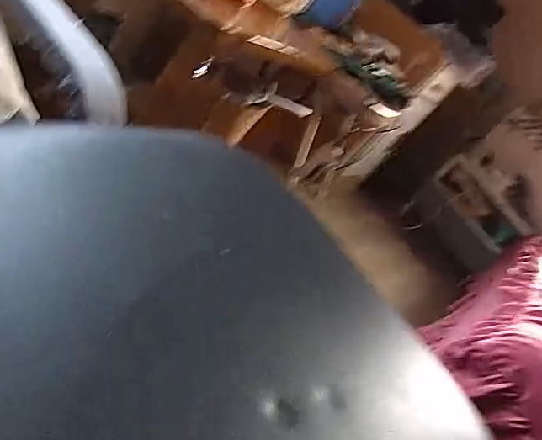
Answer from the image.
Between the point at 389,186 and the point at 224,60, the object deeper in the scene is the point at 389,186.
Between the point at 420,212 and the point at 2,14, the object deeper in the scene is the point at 420,212.
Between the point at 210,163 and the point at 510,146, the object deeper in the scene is the point at 510,146.
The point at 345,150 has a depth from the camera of 2.0 m.
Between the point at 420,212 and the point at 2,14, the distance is 2.3 m.
